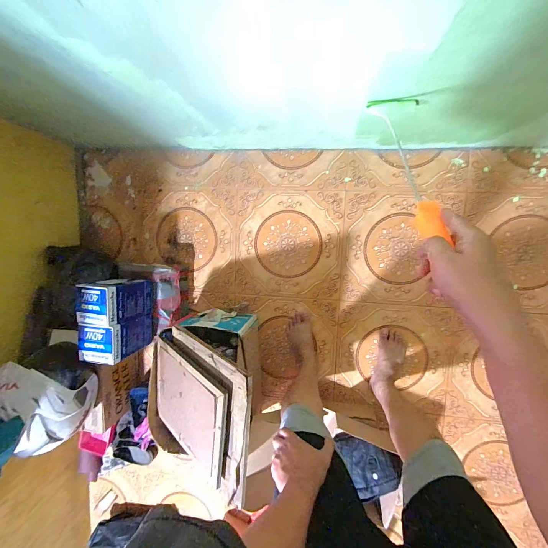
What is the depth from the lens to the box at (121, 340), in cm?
96.2
